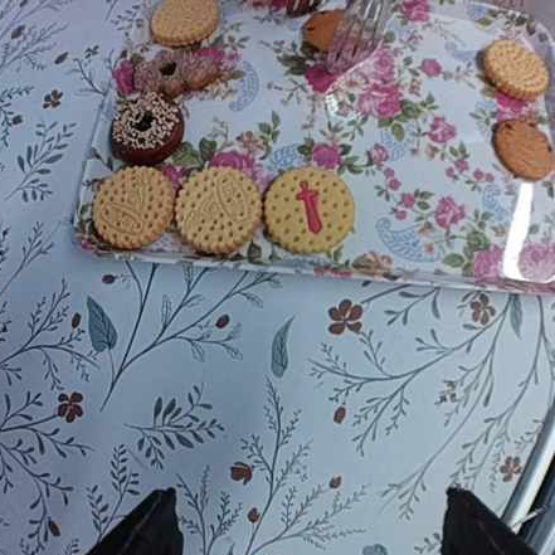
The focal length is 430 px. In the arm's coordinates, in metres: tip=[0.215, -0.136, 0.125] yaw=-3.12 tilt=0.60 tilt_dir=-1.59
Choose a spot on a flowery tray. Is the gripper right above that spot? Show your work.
Flowery tray: pixel (402, 125)
Spot straight below the gripper: (305, 432)
Gap right in the image ≈ 0.057 m
Gap up in the image ≈ 0.174 m
Image right, in the arm's axes = (cos(yaw), sin(yaw)) = (cos(-3.12), sin(-3.12)) = (-1.000, -0.022)
Image up, in the arm's axes = (-sin(yaw), cos(yaw)) = (0.022, -1.000)
Move = gap right * image right + gap up * image up = 0.057 * (-1.000, -0.022) + 0.174 * (0.022, -1.000) = (-0.053, -0.175) m
Goal = tip + move = (0.215, -0.136) + (-0.053, -0.175) = (0.162, -0.311) m
Length of the move = sqrt((-0.053)^2 + (-0.175)^2) = 0.183 m
Lined up (within 0.02 m)? 0.183 >= 0.02, so no
